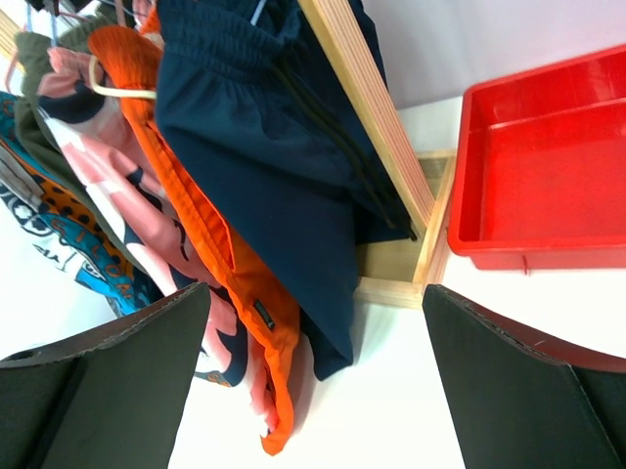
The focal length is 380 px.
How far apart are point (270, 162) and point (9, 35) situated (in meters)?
0.527

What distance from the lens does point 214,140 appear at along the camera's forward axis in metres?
0.268

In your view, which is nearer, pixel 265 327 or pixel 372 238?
pixel 265 327

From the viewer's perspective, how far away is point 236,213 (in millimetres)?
304

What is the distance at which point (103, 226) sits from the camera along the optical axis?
38.6cm

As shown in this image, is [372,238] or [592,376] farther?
[372,238]

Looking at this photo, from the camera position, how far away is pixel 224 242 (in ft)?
1.156

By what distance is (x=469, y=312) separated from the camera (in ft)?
0.362

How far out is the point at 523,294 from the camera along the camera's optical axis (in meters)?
0.453

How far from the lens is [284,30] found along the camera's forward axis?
1.196ft

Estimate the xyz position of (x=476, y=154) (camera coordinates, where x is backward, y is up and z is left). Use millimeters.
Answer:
(-552, 111, -222)

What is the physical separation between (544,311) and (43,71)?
59.6 centimetres

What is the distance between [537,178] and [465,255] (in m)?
0.182

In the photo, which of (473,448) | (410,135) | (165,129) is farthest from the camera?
(410,135)

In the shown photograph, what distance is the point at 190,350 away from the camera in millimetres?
130

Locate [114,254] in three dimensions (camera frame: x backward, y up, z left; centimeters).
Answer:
(-43.2, -2.5, 23.5)

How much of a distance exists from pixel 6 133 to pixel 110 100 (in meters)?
0.118

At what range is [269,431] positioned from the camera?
486 mm

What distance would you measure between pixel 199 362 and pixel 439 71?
621 mm

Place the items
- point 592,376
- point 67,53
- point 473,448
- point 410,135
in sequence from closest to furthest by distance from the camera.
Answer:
point 592,376, point 473,448, point 67,53, point 410,135

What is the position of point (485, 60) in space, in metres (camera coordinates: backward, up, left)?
(-0.648, 0.291, -0.276)

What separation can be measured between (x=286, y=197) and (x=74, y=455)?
29.5 cm

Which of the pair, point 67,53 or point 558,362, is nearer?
point 558,362
